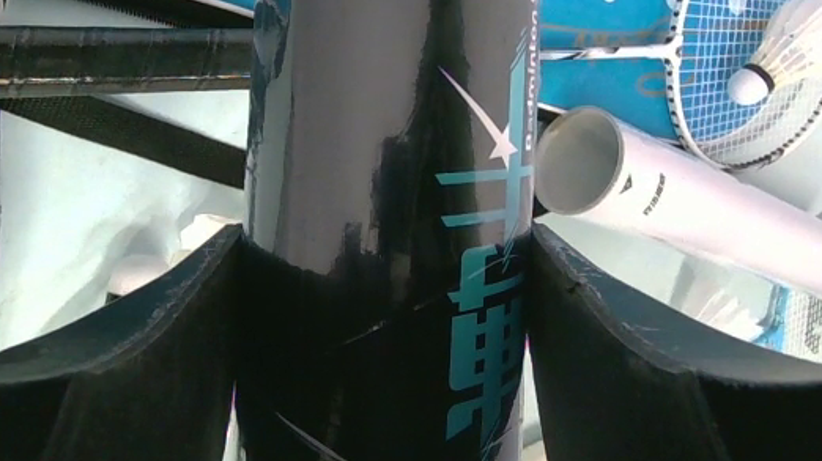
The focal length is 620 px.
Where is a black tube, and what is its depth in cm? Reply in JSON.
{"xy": [397, 63], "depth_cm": 11.2}
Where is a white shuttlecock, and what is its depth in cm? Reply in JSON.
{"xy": [810, 36], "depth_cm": 42.5}
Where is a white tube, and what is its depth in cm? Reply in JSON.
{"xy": [603, 173], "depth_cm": 34.3}
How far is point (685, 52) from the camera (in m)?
0.421
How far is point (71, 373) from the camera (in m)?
0.065
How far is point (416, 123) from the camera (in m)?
0.112
